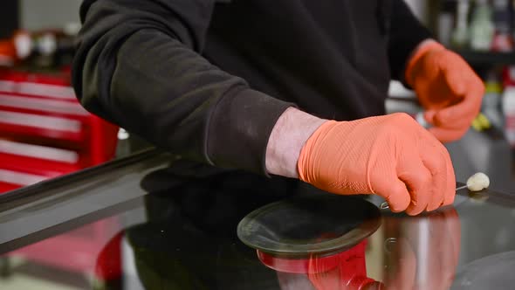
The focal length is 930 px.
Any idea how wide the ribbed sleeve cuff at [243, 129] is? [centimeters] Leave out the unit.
8.1
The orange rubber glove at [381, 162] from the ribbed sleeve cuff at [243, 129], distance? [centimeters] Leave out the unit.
13.5
